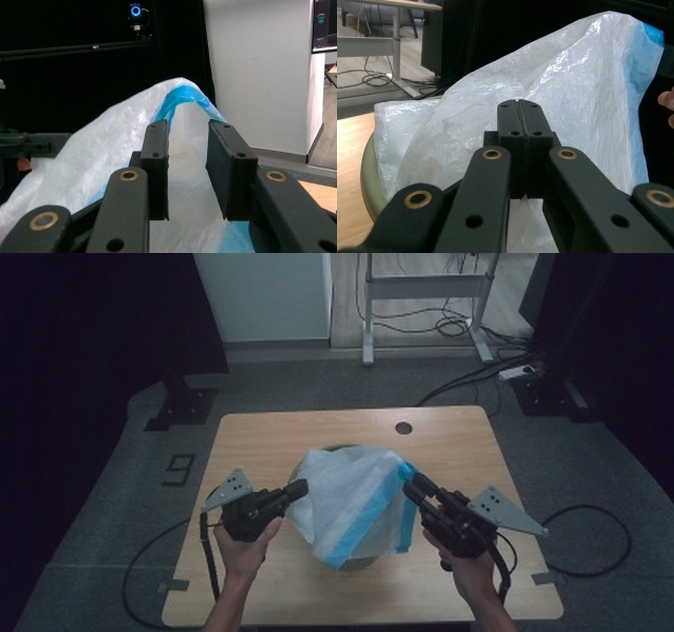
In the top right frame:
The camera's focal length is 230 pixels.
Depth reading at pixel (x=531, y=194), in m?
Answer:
0.091 m
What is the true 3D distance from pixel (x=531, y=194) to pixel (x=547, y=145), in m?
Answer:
0.021 m
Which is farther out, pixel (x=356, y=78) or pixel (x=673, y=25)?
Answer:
pixel (x=356, y=78)
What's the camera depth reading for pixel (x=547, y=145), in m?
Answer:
0.087 m
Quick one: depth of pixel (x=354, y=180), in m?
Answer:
0.367 m
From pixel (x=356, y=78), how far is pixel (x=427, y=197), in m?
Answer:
2.301 m
